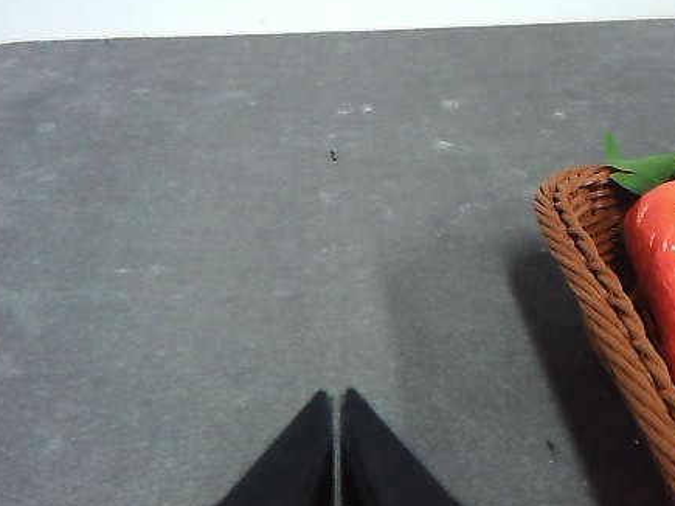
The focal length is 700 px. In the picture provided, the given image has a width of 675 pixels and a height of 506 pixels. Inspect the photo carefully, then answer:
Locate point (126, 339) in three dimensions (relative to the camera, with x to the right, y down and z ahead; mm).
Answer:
(-98, 40, 331)

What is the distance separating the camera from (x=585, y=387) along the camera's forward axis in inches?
11.71

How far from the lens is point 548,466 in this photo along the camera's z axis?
0.265m

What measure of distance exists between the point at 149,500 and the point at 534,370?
16.6 cm

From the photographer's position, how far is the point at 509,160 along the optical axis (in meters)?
0.475

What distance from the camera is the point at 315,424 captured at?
11.2 cm

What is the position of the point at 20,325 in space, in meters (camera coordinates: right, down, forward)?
(-0.151, 0.034, 0.341)

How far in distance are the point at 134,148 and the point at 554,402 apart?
344mm

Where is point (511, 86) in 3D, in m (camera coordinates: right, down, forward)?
(0.146, -0.140, 0.588)

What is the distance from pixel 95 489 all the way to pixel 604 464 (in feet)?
0.618

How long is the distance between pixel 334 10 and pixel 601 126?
12.49 inches

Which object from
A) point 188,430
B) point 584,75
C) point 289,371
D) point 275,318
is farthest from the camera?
point 584,75

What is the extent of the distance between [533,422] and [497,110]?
32.2cm

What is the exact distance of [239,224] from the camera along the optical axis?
1.361ft

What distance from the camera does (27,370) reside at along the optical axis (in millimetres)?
316

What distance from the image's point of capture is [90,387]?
1.003 ft

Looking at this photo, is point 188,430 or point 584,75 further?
point 584,75

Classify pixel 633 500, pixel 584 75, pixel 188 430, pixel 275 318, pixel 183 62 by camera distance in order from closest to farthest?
pixel 633 500 → pixel 188 430 → pixel 275 318 → pixel 584 75 → pixel 183 62

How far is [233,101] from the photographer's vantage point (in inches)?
22.69

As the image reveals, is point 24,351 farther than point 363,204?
No

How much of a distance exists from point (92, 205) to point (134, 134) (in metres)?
0.106

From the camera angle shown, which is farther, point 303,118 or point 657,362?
point 303,118

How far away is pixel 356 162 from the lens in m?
0.479
